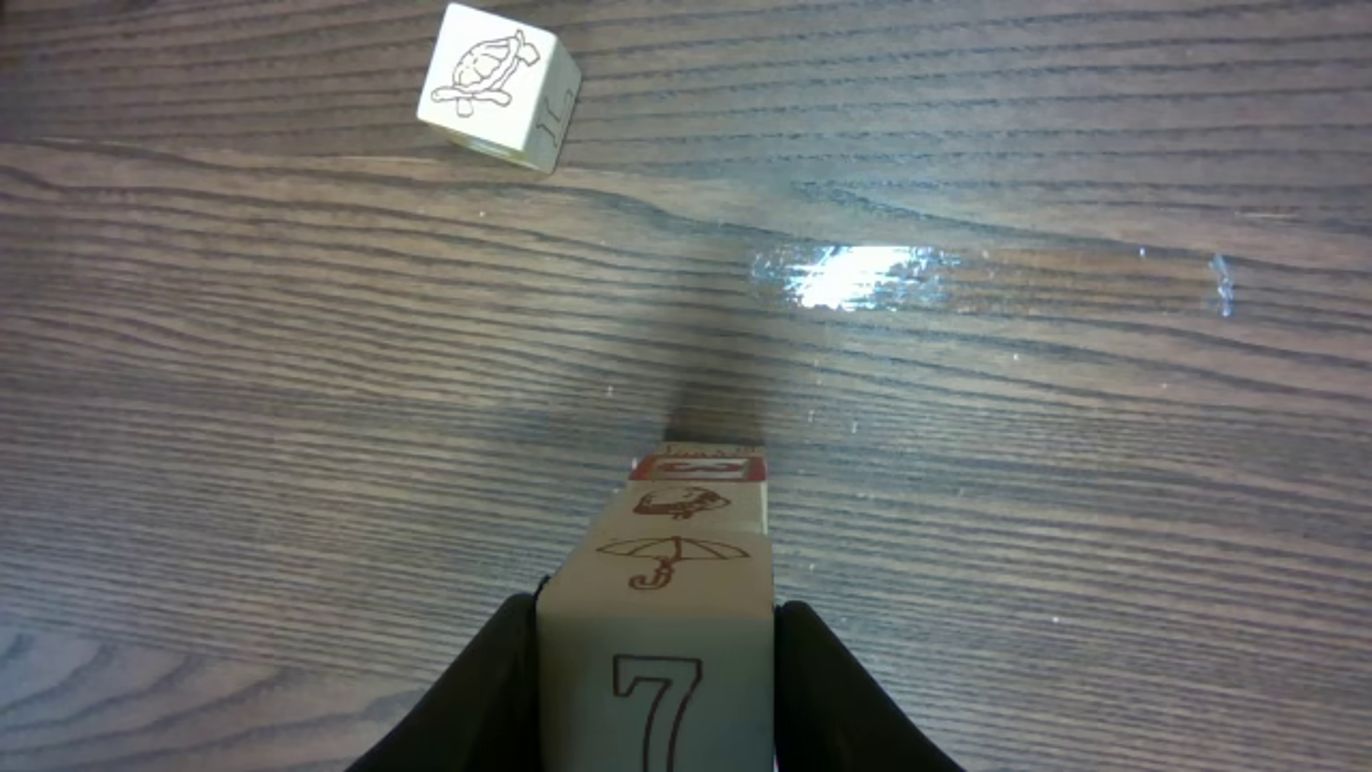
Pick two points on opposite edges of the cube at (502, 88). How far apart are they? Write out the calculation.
Actual size ~ 3.7 cm
Edge pixels: (431, 66), (570, 109)
Size in the image = sqrt((570 - 431)**2 + (109 - 66)**2) = 145 px
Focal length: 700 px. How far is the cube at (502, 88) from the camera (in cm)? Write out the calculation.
Depth = focal length * actual size / size in the image = 700 * 3.7 / 145 = 17.9 cm
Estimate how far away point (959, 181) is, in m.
0.194
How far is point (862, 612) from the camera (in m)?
0.205
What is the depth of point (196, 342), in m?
0.220
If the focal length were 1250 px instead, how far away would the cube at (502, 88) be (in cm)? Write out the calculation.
Depth = focal length * actual size / size in the image = 1250 * 3.7 / 145 = 31.9 cm
